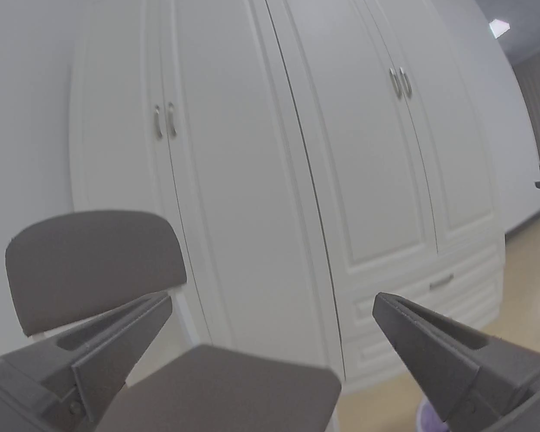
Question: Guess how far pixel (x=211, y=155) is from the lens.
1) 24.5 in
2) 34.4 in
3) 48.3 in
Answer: 1

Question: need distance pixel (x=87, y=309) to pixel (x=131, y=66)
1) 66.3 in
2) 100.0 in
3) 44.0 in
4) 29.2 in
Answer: 4

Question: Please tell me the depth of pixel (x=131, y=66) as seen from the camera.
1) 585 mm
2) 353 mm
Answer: 1

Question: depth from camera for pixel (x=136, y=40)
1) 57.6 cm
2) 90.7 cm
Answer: 1

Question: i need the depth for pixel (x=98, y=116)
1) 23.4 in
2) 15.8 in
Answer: 1

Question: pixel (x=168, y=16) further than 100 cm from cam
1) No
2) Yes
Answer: 1

